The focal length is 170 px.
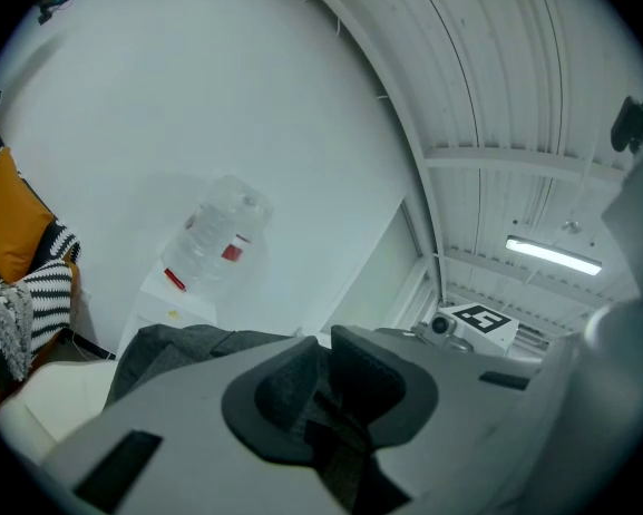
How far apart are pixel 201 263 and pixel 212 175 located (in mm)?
426

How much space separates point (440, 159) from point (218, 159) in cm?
176.1

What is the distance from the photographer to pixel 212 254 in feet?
1.695

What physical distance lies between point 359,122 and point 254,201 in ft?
3.416

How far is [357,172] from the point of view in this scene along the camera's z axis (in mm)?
1146

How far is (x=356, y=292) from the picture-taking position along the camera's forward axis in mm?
1768

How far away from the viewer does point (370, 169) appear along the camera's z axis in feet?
4.006

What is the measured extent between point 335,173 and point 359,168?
24.1 centimetres

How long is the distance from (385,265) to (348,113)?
5.532 feet

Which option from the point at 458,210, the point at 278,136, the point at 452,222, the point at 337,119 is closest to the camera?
the point at 278,136

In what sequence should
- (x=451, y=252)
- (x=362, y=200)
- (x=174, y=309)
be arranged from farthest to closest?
1. (x=451, y=252)
2. (x=362, y=200)
3. (x=174, y=309)

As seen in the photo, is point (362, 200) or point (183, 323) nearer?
point (183, 323)

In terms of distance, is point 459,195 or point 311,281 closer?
point 311,281

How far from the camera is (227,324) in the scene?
882 millimetres

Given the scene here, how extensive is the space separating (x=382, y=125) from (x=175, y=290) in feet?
5.791

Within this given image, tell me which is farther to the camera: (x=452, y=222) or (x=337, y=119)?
(x=452, y=222)

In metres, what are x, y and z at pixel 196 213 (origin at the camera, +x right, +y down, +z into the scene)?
(-0.438, -0.150, 0.501)

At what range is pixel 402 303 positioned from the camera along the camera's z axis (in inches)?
102.12

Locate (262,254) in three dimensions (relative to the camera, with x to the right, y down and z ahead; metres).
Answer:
(-0.326, -0.014, 0.903)

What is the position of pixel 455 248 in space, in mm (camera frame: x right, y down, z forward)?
(2281, -136, 2439)

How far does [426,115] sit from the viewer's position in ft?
3.544

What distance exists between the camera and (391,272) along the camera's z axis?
2219 millimetres

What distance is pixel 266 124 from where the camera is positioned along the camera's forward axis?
69.6 cm
